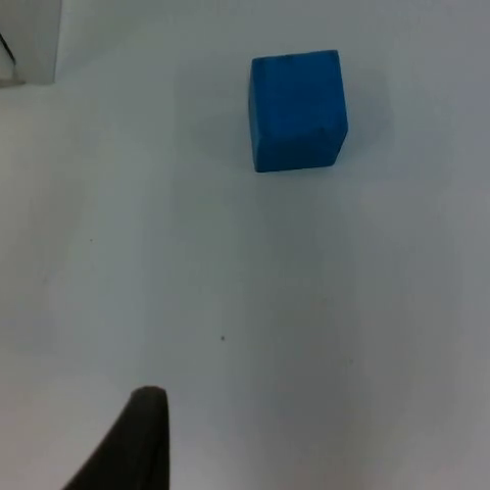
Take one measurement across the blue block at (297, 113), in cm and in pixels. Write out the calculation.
True size ≈ 6.7 cm
Edge pixels: (291, 55), (303, 168)
Size in the image = √((303 - 291)² + (168 - 55)²) = 114 px
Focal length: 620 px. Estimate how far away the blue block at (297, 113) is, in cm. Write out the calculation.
Depth = focal length · true size / size in the image = 620 · 6.7 / 114 = 36.4 cm
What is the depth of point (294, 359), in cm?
35.4
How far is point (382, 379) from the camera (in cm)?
34.9
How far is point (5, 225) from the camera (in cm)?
38.8
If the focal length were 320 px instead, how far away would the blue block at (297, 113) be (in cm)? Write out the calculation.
Depth = focal length · true size / size in the image = 320 · 6.7 / 114 = 18.8 cm
